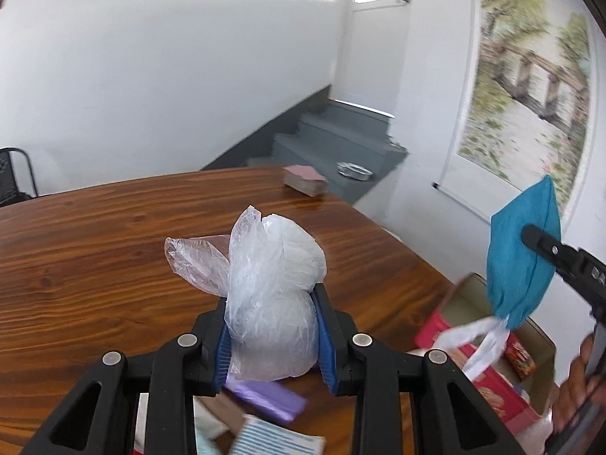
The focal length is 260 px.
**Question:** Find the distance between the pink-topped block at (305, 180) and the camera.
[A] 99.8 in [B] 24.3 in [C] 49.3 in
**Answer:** [B] 24.3 in

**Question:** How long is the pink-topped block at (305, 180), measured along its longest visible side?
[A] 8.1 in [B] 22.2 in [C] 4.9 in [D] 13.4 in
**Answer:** [C] 4.9 in

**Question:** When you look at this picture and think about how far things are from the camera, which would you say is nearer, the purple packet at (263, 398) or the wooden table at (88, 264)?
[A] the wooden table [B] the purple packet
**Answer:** [B] the purple packet

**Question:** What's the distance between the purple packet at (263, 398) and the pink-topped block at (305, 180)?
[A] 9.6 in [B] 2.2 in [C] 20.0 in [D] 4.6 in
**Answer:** [C] 20.0 in

